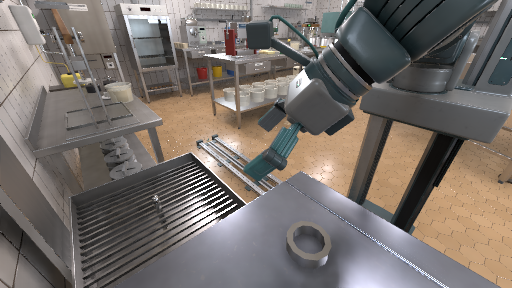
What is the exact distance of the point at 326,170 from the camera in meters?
1.905

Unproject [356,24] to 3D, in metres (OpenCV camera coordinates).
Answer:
(0.088, -0.105, 0.178)

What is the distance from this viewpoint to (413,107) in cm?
62.2

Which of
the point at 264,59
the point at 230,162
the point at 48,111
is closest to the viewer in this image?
the point at 48,111

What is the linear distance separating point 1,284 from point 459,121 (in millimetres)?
1153

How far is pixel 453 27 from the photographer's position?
0.139 meters

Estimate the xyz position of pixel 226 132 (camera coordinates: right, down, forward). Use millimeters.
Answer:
(-382, -149, 2614)

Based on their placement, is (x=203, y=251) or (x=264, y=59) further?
(x=264, y=59)

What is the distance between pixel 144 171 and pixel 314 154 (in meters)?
1.632

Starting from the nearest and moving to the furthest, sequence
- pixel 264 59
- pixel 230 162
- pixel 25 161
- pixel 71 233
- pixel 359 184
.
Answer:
1. pixel 71 233
2. pixel 25 161
3. pixel 359 184
4. pixel 230 162
5. pixel 264 59

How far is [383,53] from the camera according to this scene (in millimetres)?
171

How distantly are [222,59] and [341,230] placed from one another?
240.7 centimetres

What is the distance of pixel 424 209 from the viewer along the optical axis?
149.1cm

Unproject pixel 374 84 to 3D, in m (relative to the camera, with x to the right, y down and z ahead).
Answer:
(0.424, -0.213, 0.723)

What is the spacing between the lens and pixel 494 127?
0.507 meters

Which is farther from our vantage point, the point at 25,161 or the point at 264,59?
the point at 264,59

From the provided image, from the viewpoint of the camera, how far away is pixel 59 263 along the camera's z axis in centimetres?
56.9

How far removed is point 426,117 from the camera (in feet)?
1.986

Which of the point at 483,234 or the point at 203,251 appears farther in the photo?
the point at 483,234

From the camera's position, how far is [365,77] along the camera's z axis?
0.613 ft

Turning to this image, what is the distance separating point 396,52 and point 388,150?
2437 mm

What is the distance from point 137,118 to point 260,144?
1.390 m

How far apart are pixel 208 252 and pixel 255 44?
29.4 cm
